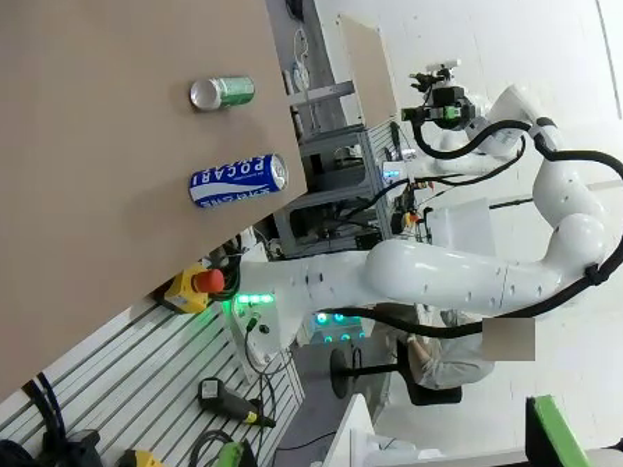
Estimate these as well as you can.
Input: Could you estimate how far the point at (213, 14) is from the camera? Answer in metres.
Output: Somewhere near 0.819 m.
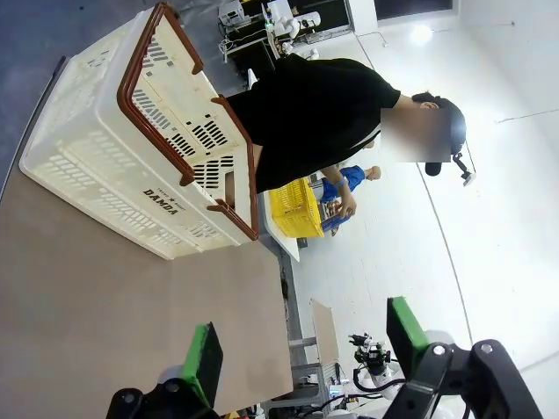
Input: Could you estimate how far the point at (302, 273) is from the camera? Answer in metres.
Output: Somewhere near 5.186 m.
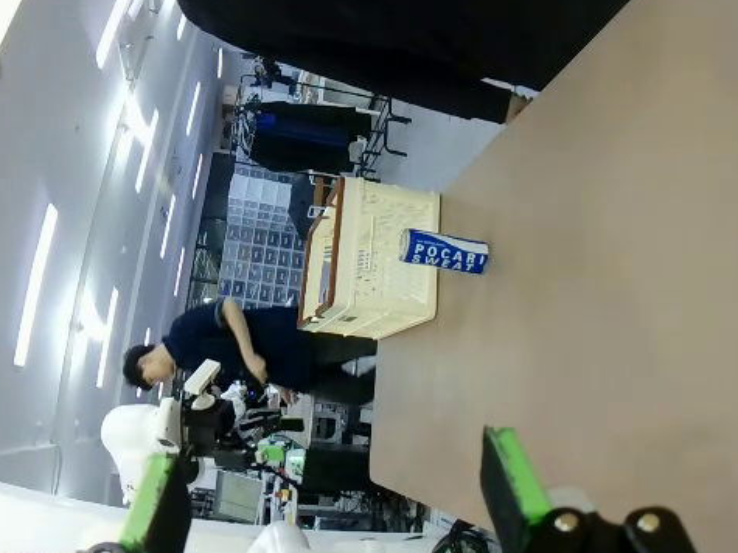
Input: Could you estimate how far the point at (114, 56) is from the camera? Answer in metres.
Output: Somewhere near 3.837 m.
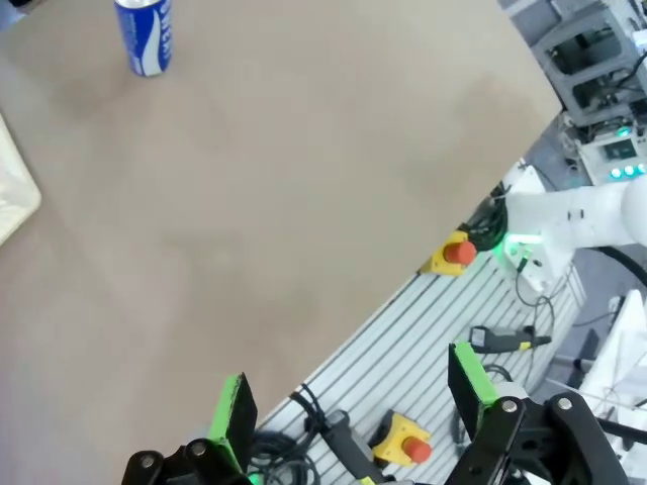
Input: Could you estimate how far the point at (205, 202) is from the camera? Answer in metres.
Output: Somewhere near 0.375 m.
